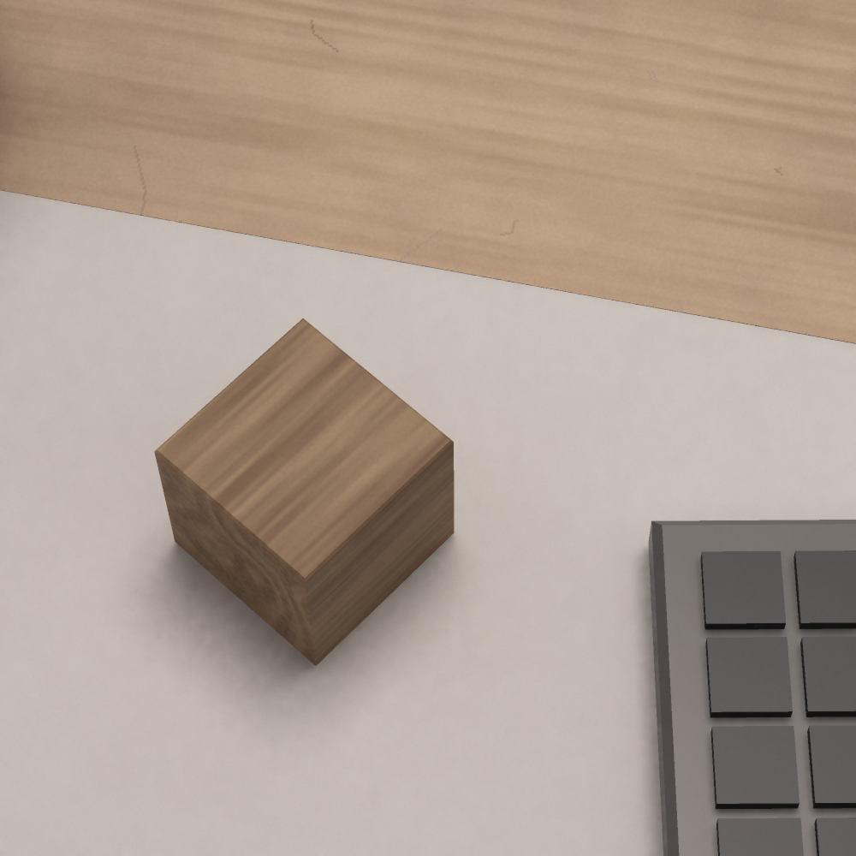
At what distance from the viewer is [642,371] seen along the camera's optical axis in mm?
556

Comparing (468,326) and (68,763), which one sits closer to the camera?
(68,763)

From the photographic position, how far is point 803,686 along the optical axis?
505 mm

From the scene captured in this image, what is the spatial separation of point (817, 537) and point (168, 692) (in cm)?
13.7

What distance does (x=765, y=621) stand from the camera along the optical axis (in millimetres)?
508

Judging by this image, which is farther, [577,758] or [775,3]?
[775,3]

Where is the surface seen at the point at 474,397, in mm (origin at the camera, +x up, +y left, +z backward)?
(7, -10, -553)

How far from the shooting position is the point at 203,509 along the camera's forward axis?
0.50 m

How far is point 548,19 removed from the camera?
601 mm

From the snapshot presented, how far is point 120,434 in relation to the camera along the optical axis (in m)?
0.55

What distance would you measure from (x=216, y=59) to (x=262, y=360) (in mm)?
115

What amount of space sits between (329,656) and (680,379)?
10.0cm

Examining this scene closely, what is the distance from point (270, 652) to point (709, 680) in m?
0.09

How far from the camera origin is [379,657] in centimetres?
52.4

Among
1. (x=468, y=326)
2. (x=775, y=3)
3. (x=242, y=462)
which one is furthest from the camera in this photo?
(x=775, y=3)

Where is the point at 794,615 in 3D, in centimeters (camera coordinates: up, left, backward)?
(-3.8, -7.4, -51.2)

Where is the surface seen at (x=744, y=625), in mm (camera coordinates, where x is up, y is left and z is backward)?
(-40, -63, -509)

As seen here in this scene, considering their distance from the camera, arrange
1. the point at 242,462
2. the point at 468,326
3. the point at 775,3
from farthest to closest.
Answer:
the point at 775,3 → the point at 468,326 → the point at 242,462

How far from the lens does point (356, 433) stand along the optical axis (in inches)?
19.75

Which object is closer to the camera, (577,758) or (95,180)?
(577,758)

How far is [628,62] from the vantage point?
0.59m

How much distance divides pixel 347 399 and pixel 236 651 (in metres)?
0.06

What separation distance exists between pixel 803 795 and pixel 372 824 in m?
0.09
